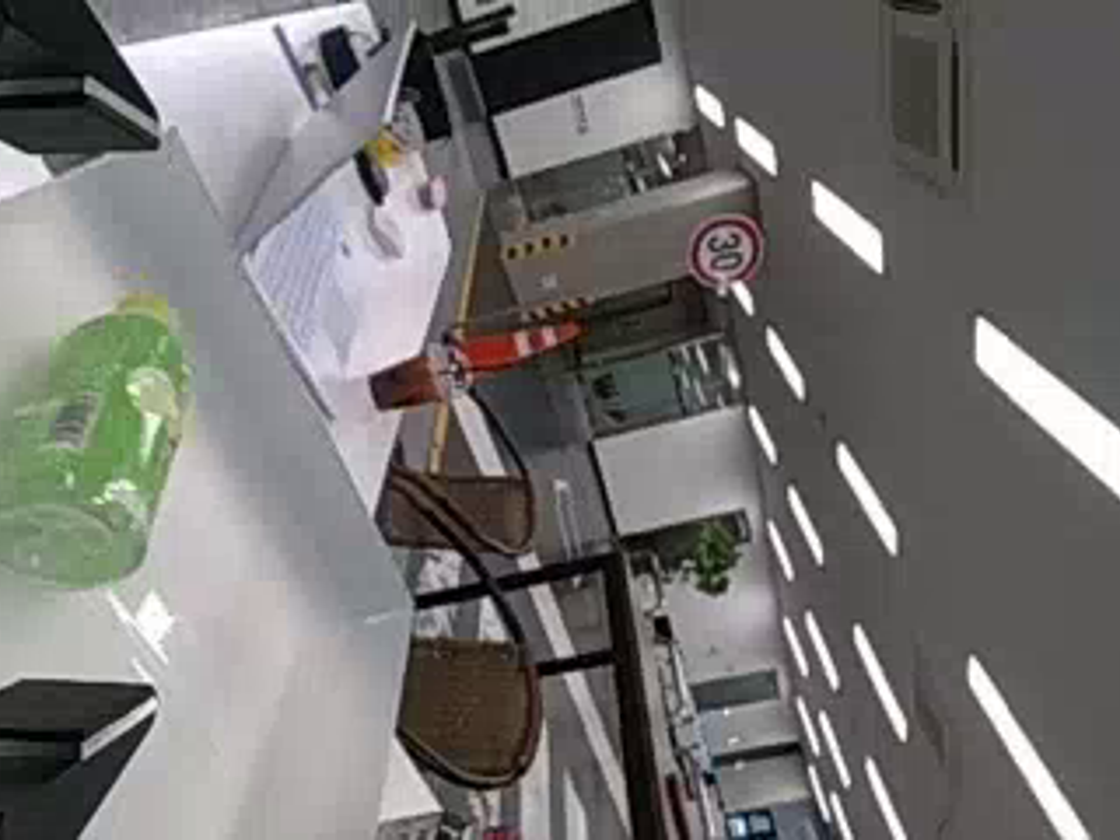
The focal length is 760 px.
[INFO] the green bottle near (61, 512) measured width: 60 millimetres.
